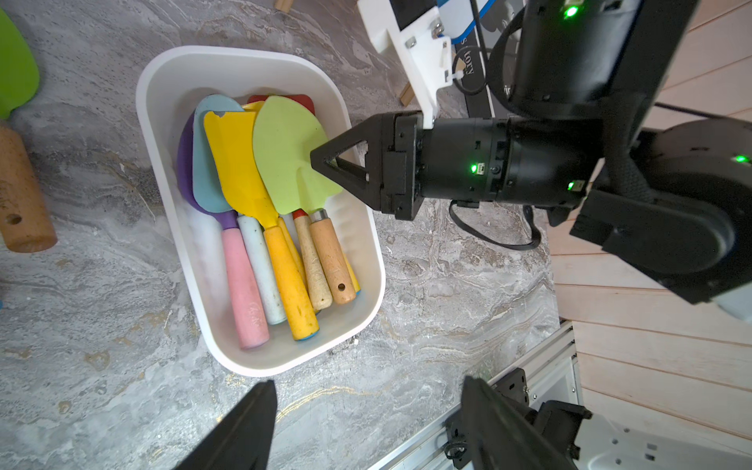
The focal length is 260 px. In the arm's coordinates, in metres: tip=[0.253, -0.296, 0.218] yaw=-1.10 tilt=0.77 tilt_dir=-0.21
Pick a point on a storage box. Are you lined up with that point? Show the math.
Storage box: pixel (261, 353)
Going straight down, the gripper lands at: (271, 316)
Gap right in the image ~ -0.011 m
Gap up in the image ~ -0.026 m
Image right, in the arm's axes = (cos(yaw), sin(yaw)) = (cos(-1.10), sin(-1.10)) = (0.454, -0.891)
Image up, in the arm's axes = (-sin(yaw), cos(yaw)) = (0.891, 0.454)
Move = gap right * image right + gap up * image up = -0.011 * (0.454, -0.891) + (-0.026) * (0.891, 0.454) = (-0.028, -0.002) m
New position = tip + move = (0.253, -0.296) + (-0.028, -0.002) = (0.225, -0.298) m
Distance to move = sqrt((-0.028)**2 + (-0.002)**2) = 0.028 m
Lined up (within 0.02 m)? 0.028 >= 0.02, so no
